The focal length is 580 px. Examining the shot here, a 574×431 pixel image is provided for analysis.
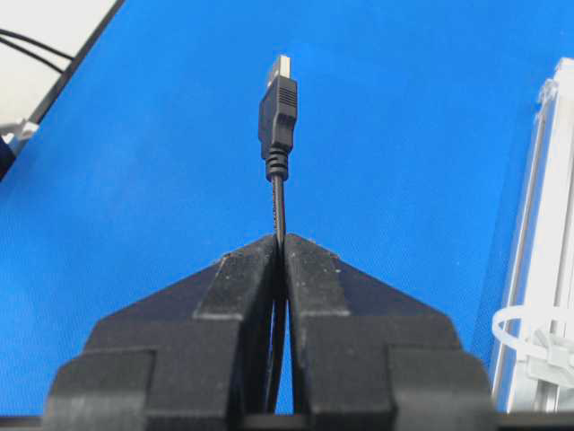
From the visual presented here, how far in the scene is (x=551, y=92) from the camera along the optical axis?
31.5cm

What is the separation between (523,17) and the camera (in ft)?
1.230

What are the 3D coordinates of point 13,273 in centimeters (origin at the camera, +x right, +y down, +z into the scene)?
(-12.8, 2.3, 27.5)

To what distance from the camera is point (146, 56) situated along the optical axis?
13.59 inches

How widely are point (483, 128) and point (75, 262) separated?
0.755 feet

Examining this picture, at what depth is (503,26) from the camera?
370 mm

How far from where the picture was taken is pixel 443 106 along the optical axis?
0.336m

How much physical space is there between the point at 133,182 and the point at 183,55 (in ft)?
0.304

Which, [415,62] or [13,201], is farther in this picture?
[415,62]

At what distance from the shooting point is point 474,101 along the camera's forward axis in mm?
339

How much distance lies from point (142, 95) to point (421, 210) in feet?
0.549

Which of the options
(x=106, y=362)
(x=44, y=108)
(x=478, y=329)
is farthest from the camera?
(x=44, y=108)

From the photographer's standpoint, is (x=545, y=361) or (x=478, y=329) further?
(x=478, y=329)

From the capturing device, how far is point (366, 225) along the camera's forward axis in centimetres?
29.5

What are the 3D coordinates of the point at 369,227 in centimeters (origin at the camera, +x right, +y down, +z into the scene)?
(4.3, 0.2, 29.4)

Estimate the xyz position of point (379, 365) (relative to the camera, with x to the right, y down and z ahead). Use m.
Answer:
(0.012, 0.017, 0.072)

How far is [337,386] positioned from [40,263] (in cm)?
24.3

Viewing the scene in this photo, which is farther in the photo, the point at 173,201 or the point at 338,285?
the point at 173,201

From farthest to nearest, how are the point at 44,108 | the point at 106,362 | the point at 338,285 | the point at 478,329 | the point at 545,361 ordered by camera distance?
the point at 44,108 > the point at 478,329 > the point at 545,361 > the point at 338,285 > the point at 106,362

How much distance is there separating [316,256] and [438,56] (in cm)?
26.6

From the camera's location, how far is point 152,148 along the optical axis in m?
0.313

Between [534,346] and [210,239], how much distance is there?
0.153 meters

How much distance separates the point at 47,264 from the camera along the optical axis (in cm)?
27.8
